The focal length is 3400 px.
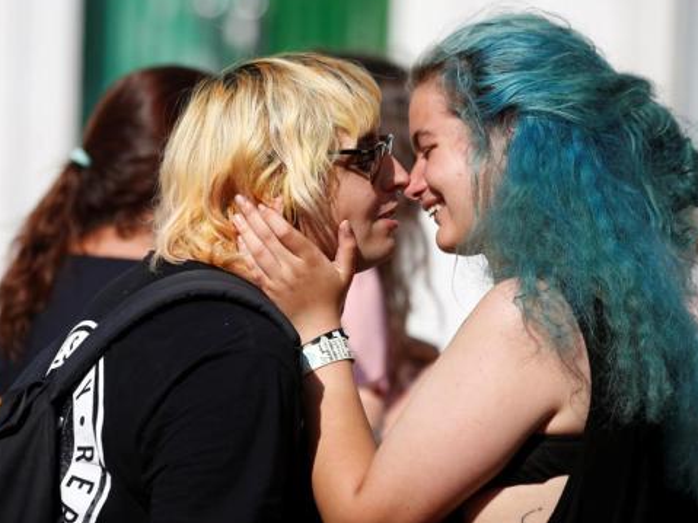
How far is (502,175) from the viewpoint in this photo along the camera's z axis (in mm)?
5492

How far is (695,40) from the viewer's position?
13.3 meters

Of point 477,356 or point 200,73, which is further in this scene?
point 200,73

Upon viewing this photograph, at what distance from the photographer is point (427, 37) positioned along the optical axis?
12500 millimetres

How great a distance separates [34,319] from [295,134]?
96.6 inches

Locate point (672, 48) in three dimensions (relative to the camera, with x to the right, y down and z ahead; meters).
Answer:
(1.22, -0.80, 12.81)

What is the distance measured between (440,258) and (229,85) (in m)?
6.74

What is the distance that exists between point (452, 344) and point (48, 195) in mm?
2976

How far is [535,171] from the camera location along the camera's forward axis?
5371 millimetres

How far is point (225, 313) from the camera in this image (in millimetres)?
5009

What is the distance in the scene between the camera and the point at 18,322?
25.6ft

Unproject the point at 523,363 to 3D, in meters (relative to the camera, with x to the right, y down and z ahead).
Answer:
(0.26, 0.15, 5.09)

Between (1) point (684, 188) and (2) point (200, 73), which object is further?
(2) point (200, 73)

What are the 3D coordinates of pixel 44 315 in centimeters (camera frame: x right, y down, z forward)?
(-68, 12, 765)

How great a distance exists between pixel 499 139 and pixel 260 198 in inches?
16.5

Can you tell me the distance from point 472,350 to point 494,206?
369 mm

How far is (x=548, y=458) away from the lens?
5.16 meters

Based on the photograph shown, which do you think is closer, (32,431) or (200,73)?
(32,431)

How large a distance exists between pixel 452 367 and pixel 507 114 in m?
0.55

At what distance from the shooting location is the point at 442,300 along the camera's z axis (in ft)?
40.2

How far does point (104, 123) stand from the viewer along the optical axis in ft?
26.0
